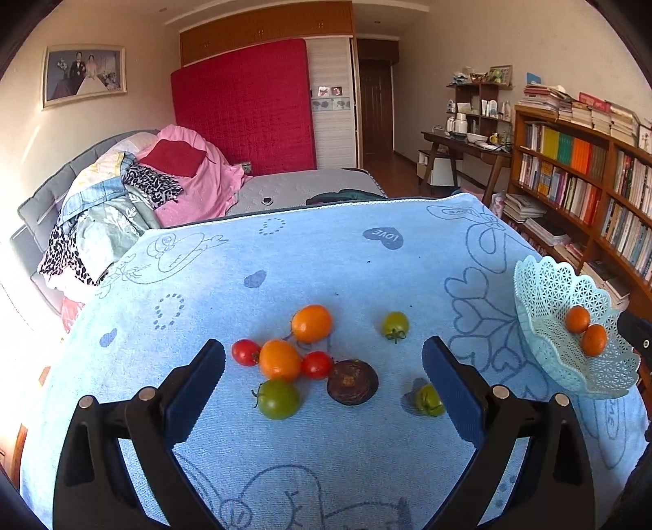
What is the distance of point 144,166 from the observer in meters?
1.148

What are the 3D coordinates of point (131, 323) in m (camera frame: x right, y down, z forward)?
(-0.262, 0.074, 0.263)

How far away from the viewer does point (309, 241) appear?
0.411 metres

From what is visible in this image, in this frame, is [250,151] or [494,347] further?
[250,151]

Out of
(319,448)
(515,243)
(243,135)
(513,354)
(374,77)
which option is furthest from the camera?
(374,77)

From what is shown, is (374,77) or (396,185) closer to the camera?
(396,185)

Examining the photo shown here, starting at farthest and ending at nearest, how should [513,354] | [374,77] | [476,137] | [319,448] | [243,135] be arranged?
[374,77]
[243,135]
[476,137]
[513,354]
[319,448]

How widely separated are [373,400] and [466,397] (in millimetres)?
143

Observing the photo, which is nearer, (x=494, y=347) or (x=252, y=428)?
(x=252, y=428)

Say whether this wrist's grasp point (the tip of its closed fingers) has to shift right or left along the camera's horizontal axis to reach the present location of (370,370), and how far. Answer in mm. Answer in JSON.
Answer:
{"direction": "right", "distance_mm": 39}

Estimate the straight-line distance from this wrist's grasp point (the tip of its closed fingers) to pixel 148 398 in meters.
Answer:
0.092

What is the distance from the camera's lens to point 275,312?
284mm

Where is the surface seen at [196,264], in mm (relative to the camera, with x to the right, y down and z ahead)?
(-205, -8, 368)

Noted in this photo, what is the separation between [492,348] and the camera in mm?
210

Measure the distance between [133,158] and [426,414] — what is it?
1814 millimetres

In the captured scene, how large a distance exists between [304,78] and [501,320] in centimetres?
306.1

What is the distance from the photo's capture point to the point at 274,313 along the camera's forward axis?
0.929ft

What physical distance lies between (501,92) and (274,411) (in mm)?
2553

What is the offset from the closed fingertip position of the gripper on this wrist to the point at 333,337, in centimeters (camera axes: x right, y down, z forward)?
(1.0, 3.5, 12.1)

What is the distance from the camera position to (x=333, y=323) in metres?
0.266

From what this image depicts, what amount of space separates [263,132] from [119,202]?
2269 mm

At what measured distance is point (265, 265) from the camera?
0.358 meters

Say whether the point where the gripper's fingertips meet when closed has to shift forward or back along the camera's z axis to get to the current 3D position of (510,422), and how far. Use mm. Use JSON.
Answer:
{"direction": "back", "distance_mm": 84}

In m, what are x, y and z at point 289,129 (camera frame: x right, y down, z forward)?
(-0.404, -1.631, 2.602)

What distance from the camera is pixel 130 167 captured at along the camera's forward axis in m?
1.010

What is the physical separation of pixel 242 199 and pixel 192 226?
4.092 feet

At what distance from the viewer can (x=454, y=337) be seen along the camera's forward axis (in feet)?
0.762
